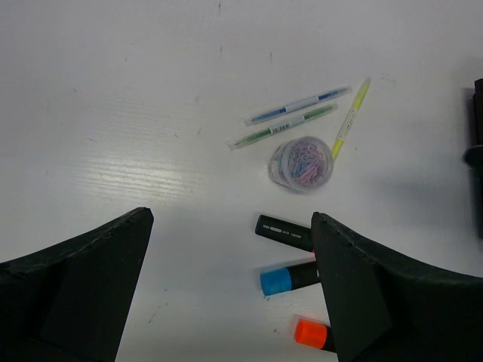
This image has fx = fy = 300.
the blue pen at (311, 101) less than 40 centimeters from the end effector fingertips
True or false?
True

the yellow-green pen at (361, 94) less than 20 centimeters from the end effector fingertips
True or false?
False

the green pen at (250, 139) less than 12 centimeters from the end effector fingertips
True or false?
False

